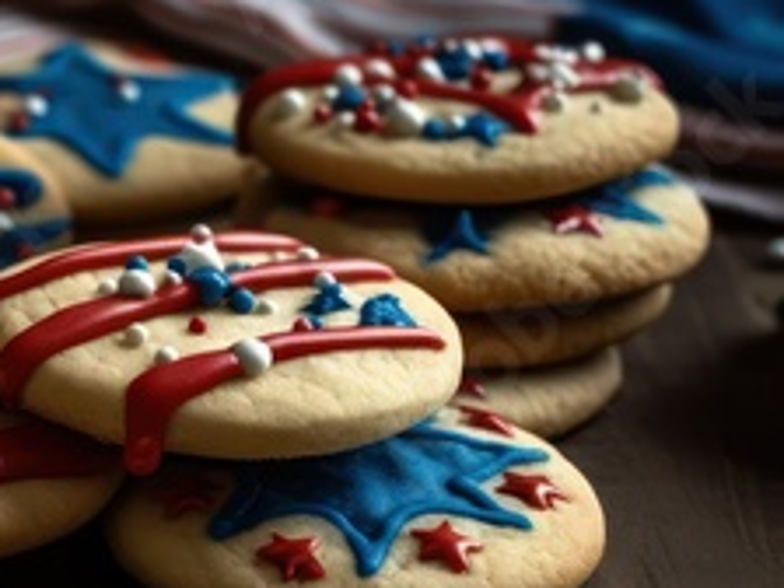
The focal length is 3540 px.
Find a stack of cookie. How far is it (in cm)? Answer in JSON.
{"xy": [491, 201], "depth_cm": 57.4}
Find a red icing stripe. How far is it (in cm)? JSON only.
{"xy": [225, 365], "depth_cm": 52.1}
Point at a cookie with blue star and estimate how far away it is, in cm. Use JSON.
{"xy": [369, 533], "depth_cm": 52.0}
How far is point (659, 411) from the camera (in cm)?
58.5
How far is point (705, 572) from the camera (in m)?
0.537
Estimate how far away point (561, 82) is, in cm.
59.7
